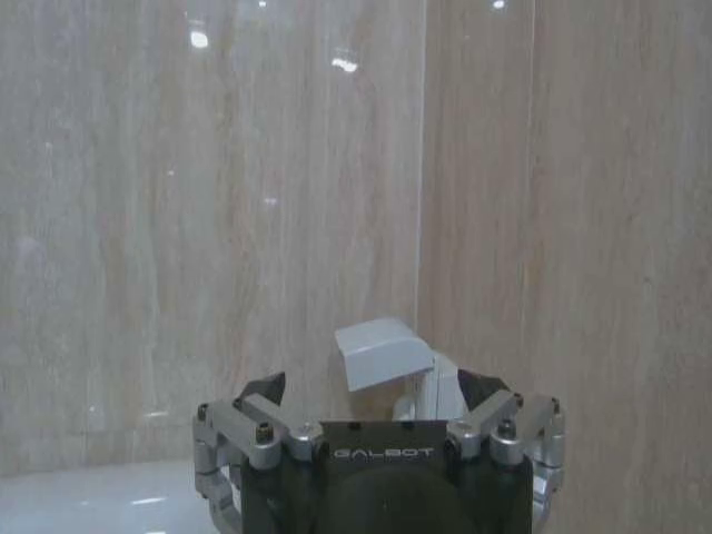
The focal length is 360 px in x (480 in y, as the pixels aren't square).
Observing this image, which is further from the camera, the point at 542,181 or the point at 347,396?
the point at 347,396

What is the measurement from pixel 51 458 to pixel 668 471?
0.59 m

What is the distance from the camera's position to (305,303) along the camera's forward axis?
47.5cm

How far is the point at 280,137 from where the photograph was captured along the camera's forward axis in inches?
18.77

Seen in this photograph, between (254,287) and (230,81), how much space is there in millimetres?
204

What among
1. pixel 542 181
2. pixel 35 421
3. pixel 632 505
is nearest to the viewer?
pixel 632 505

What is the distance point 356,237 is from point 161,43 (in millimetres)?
309

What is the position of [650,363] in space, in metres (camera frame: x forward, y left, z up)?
(0.246, -0.198, -0.046)

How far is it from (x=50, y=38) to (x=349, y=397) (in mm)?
495

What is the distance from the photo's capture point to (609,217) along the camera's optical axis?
0.28m

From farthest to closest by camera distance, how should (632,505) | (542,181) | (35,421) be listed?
(35,421) → (542,181) → (632,505)

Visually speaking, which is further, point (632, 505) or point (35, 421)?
point (35, 421)

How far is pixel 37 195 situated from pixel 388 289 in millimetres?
437

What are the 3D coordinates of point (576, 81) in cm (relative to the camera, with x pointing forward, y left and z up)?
(30.6, -18.4, 12.3)

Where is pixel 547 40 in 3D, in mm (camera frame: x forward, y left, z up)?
(339, -176, 166)

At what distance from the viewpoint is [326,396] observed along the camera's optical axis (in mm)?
476

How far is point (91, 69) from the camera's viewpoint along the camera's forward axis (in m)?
0.43

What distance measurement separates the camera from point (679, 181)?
0.23 metres

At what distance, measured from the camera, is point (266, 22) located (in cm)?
47.8

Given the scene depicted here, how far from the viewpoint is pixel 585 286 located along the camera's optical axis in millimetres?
297

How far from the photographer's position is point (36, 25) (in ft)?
1.39

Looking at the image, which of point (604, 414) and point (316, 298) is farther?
point (316, 298)

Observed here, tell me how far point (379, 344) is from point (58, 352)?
377 millimetres
